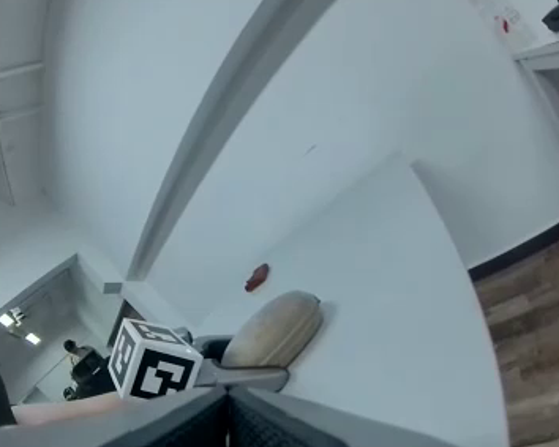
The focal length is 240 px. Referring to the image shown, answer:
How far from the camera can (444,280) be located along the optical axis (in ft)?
0.73

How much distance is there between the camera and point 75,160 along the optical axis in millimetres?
1426

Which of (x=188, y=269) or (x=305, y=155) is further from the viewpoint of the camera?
(x=188, y=269)

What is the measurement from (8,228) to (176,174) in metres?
2.06

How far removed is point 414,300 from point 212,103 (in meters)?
1.09

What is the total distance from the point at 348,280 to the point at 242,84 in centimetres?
97.0

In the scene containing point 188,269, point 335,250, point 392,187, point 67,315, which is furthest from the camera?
point 67,315

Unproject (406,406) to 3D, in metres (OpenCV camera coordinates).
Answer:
(0.097, 0.124, 0.135)

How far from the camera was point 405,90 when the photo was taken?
2.670ft

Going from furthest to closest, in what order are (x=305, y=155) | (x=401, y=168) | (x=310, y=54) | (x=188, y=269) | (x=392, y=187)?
(x=188, y=269), (x=305, y=155), (x=310, y=54), (x=401, y=168), (x=392, y=187)

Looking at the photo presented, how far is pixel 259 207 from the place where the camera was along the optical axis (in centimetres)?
125.8

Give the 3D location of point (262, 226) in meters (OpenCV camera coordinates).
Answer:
(-0.089, 0.016, 1.303)

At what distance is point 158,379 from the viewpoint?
6.84 inches

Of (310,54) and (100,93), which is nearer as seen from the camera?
(310,54)

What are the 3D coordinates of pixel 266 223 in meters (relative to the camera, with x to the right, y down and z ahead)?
(-0.070, -0.001, 1.288)

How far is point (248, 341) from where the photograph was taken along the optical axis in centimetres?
27.3

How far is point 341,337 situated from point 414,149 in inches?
34.35

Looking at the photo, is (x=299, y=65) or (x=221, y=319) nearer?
(x=221, y=319)

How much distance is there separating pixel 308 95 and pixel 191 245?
1.19m

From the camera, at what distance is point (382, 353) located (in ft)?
0.65

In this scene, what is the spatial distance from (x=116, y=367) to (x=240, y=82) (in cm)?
111.9

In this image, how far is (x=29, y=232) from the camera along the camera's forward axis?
1579 millimetres

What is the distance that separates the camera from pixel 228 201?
1311 millimetres
